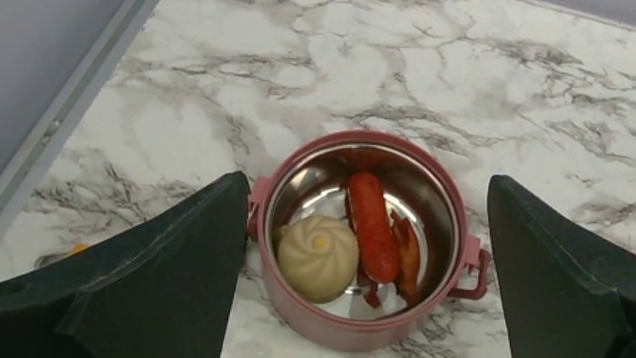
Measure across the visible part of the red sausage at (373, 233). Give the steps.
Real span ≈ 8.8 cm
Edges: (360, 172), (385, 282)
Span in the image = √((385 − 360)² + (282 − 172)²) = 113 px
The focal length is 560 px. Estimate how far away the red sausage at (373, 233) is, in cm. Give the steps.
Depth = focal length × real span ÷ span in the image = 560 × 8.8 ÷ 113 = 43.6 cm
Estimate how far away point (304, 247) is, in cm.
39.0
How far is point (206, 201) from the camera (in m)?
0.121
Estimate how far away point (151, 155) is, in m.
0.454
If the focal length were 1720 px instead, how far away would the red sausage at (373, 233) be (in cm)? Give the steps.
Depth = focal length × real span ÷ span in the image = 1720 × 8.8 ÷ 113 = 133.9 cm
